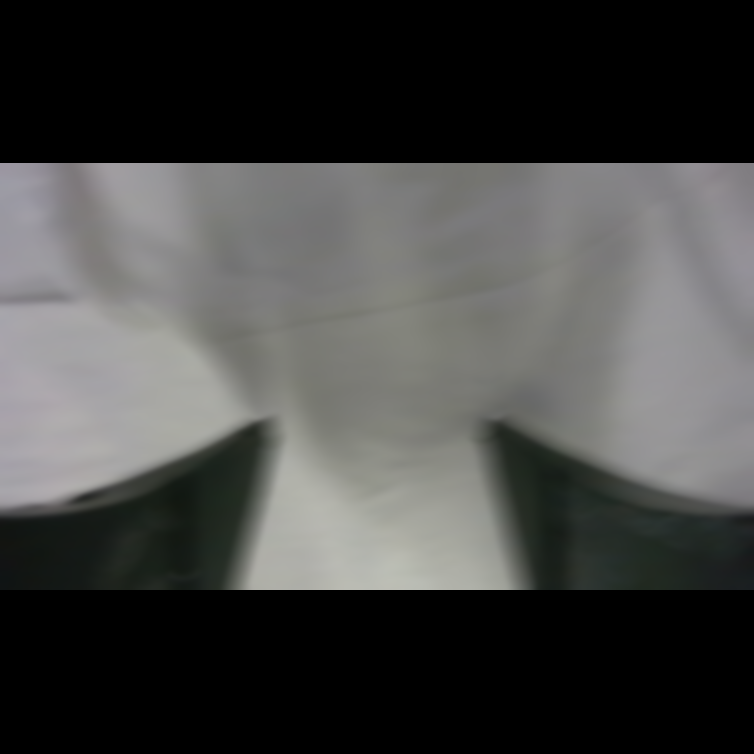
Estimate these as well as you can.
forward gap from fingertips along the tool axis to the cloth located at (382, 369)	2.4 cm
